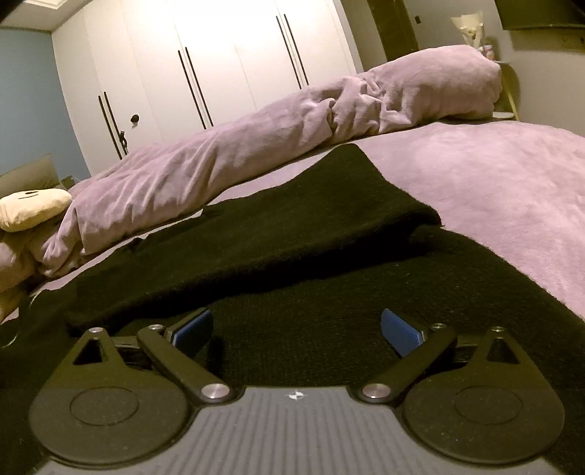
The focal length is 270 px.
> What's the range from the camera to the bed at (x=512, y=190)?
20.8 cm
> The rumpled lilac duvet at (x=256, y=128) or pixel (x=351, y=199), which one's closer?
Pixel (x=351, y=199)
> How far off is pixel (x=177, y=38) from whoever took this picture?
154.8 cm
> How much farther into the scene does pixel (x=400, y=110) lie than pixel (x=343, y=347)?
41.4 cm
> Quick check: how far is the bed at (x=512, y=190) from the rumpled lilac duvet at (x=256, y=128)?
47.5 cm
